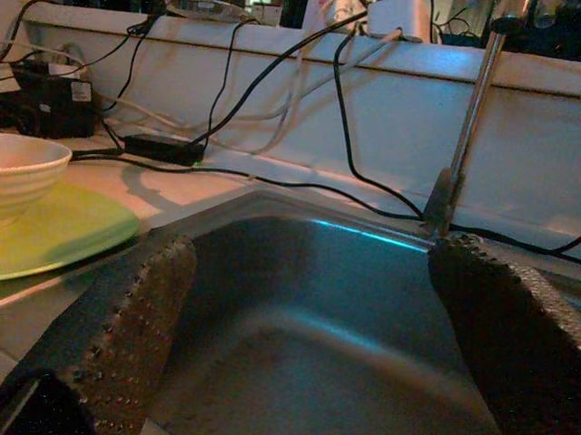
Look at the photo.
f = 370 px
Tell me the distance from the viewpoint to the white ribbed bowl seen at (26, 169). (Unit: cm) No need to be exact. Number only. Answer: 28
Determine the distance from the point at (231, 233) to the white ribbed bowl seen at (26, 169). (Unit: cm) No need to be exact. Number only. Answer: 22
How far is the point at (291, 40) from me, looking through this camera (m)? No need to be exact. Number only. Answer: 0.52
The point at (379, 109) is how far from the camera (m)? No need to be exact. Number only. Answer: 0.50
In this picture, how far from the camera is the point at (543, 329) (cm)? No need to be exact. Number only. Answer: 7
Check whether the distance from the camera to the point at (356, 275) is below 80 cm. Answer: Yep.
